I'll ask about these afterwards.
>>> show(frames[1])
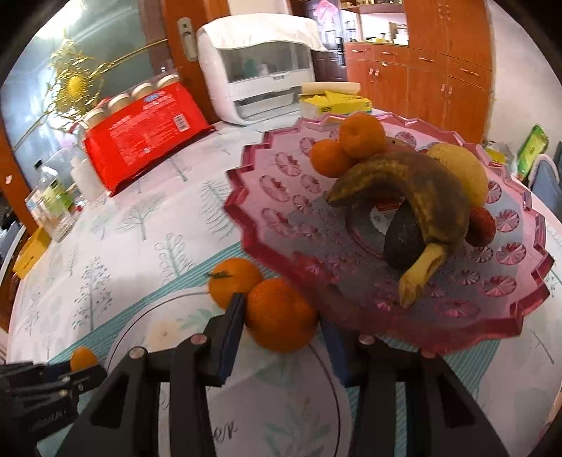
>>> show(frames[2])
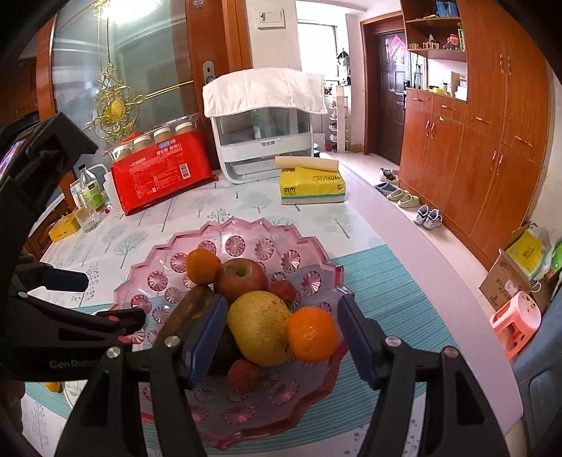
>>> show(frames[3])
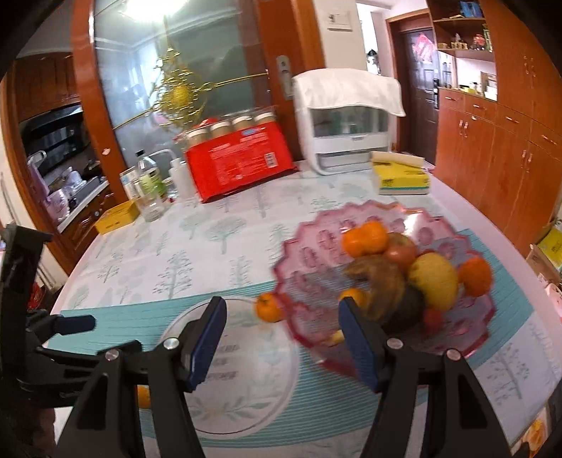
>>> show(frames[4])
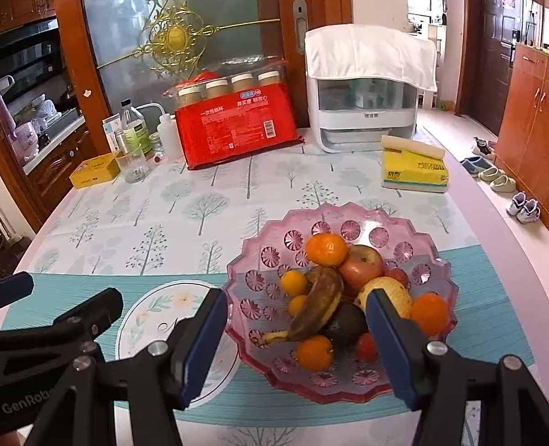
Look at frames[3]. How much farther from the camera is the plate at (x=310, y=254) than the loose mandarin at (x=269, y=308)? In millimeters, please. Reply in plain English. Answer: The plate at (x=310, y=254) is farther from the camera than the loose mandarin at (x=269, y=308) by 42 mm.
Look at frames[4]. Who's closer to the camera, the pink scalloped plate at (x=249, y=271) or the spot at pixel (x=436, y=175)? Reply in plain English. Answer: For the pink scalloped plate at (x=249, y=271) versus the spot at pixel (x=436, y=175), closer to the camera is the pink scalloped plate at (x=249, y=271).
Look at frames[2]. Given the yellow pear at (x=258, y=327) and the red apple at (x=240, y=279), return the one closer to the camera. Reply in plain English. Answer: Between the red apple at (x=240, y=279) and the yellow pear at (x=258, y=327), the nearer to the camera turns out to be the yellow pear.
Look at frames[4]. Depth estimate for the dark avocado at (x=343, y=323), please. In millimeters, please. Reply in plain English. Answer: Relative to the camera, the dark avocado at (x=343, y=323) sits at a depth of 279 mm.
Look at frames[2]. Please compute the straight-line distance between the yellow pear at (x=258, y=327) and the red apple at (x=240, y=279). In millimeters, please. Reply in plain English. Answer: Between the yellow pear at (x=258, y=327) and the red apple at (x=240, y=279), the distance is 73 mm.
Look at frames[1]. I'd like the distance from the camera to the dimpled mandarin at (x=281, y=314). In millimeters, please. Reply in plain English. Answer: The camera depth at the dimpled mandarin at (x=281, y=314) is 106 mm.
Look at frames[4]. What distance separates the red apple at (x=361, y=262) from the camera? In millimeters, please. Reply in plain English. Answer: The distance between the lens and the red apple at (x=361, y=262) is 327 mm.
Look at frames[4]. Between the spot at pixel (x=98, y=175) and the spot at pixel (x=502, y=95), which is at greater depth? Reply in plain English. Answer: Between the spot at pixel (x=98, y=175) and the spot at pixel (x=502, y=95), the greater distance from the camera belongs to the spot at pixel (x=502, y=95).
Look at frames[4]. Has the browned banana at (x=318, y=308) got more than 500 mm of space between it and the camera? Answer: nope
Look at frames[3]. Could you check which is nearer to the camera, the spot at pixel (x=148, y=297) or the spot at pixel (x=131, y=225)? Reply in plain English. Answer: Between the spot at pixel (x=148, y=297) and the spot at pixel (x=131, y=225), the one closer to the camera is the spot at pixel (x=148, y=297).
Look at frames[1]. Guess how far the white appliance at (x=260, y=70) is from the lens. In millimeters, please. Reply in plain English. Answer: Along the camera's viewing axis, the white appliance at (x=260, y=70) is 375 mm out.
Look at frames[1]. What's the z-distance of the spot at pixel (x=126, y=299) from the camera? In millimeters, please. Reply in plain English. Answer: The distance from the camera to the spot at pixel (x=126, y=299) comes out to 172 mm.
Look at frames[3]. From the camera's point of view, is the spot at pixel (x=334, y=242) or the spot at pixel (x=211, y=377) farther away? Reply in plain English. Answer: Between the spot at pixel (x=211, y=377) and the spot at pixel (x=334, y=242), the object deeper in the scene is the spot at pixel (x=334, y=242).
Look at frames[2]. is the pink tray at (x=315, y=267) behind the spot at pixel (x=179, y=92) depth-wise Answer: nope
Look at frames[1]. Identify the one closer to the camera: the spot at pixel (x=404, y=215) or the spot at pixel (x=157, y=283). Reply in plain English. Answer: In the depth comparison of the spot at pixel (x=404, y=215) and the spot at pixel (x=157, y=283), the closer one is the spot at pixel (x=404, y=215).
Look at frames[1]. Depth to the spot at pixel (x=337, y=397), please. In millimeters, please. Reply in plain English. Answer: Looking through the camera, the spot at pixel (x=337, y=397) is about 102 mm away.
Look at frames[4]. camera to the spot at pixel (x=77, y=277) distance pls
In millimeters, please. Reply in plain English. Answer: The estimated depth of the spot at pixel (x=77, y=277) from the camera is 454 mm.
